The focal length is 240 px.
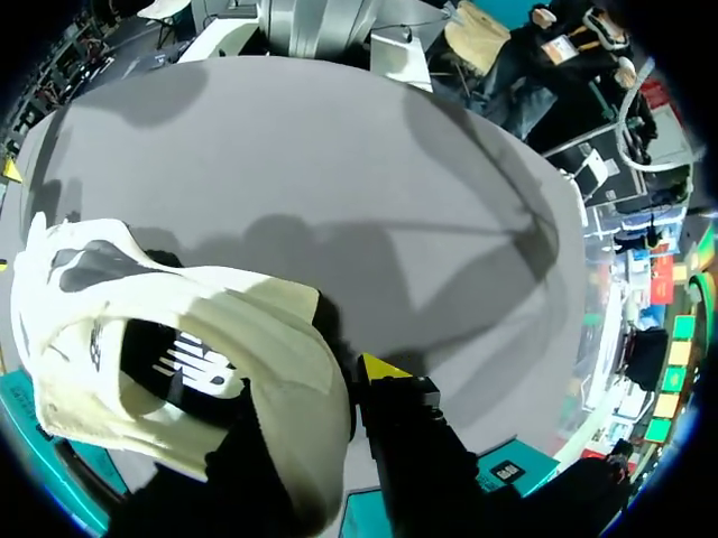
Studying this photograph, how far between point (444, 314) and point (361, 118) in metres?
0.264

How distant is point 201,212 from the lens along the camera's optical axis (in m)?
0.204

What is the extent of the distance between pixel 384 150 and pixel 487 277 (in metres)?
0.216

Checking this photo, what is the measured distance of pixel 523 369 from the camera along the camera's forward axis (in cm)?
31.1

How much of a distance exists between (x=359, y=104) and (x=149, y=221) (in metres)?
0.291

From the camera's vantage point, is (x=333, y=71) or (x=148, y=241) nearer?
(x=148, y=241)

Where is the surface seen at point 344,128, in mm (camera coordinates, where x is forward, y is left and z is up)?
(250, 7, 168)

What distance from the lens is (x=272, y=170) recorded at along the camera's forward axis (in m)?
0.226

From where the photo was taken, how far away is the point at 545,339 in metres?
0.334

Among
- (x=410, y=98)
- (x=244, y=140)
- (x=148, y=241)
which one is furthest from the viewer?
(x=410, y=98)

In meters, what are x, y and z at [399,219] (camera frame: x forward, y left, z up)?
(0.259, -0.055, 0.055)

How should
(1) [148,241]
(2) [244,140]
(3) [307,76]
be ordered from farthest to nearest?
(3) [307,76], (2) [244,140], (1) [148,241]

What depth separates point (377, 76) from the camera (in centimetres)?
26.9

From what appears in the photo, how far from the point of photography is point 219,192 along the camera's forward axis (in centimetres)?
21.0

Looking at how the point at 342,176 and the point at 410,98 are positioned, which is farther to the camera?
the point at 410,98

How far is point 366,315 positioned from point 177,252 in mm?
208

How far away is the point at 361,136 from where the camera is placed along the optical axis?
0.254 metres

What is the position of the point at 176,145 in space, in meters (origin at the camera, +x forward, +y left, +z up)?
(0.196, 0.206, 0.146)

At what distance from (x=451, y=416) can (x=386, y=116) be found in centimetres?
42.1

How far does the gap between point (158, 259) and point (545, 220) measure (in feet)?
2.028

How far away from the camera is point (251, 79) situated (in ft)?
0.728

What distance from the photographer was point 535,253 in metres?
0.329
